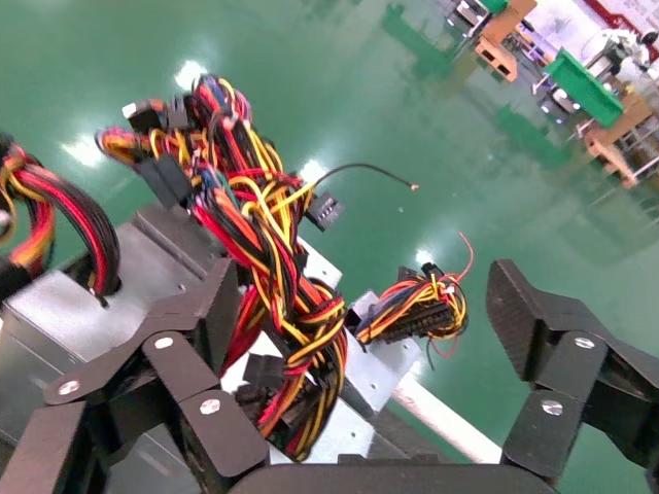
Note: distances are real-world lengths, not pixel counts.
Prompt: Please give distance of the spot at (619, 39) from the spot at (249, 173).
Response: Measured in 3D, the distance from the spot at (619, 39) to the spot at (249, 173) is 5492 mm.

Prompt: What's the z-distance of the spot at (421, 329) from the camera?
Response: From the viewpoint of this photo, the spot at (421, 329) is 317 mm away.

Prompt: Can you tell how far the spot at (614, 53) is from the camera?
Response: From the look of it, the spot at (614, 53) is 4440 mm from the camera.

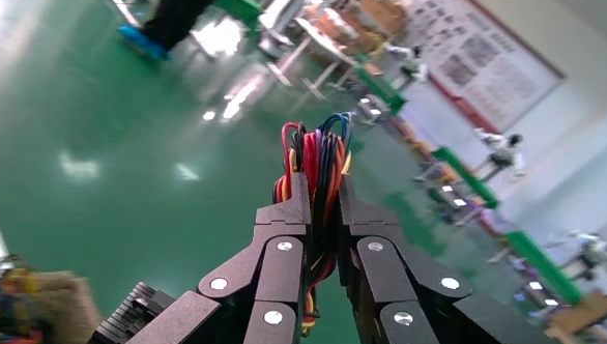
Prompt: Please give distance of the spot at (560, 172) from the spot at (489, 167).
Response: Measured in 3D, the distance from the spot at (560, 172) to the spot at (489, 167) is 779 mm.

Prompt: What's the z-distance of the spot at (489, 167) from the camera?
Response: From the viewpoint of this photo, the spot at (489, 167) is 5601 mm away.

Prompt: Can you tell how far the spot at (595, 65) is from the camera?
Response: From the look of it, the spot at (595, 65) is 5266 mm from the camera.

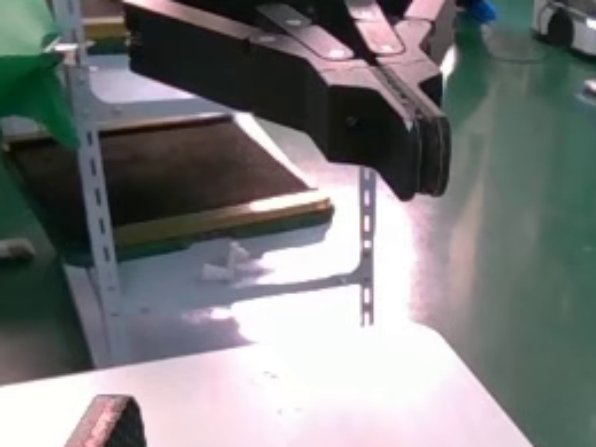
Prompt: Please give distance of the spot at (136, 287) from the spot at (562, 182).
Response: Measured in 3D, the distance from the spot at (136, 287) to the spot at (562, 182) is 1517 mm.

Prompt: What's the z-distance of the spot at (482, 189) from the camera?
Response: From the viewpoint of this photo, the spot at (482, 189) is 2795 mm away.

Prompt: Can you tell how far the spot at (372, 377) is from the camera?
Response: From the look of it, the spot at (372, 377) is 993 mm from the camera.

